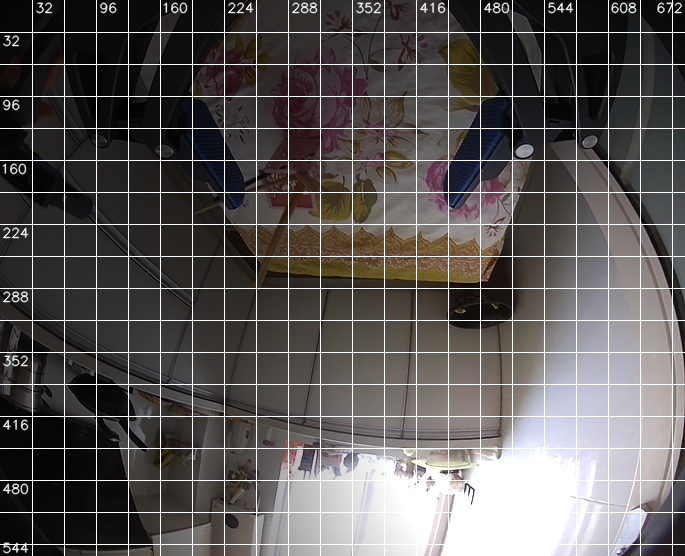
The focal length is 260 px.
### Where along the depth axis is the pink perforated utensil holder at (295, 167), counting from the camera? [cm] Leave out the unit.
34.1

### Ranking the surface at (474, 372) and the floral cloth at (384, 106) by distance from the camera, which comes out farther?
surface at (474, 372)

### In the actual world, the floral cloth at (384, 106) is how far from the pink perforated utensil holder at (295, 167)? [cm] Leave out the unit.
15.8

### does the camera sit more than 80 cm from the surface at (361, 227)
No.

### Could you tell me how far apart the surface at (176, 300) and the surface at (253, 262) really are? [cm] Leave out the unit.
55.8

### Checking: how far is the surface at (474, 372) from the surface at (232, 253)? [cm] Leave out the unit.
122.6

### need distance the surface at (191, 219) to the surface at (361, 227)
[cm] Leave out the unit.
73.7

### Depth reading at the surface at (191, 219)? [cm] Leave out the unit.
90.3

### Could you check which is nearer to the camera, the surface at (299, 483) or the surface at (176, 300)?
surface at (176, 300)

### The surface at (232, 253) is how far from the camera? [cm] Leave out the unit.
122.2

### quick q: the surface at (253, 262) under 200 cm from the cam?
Yes.

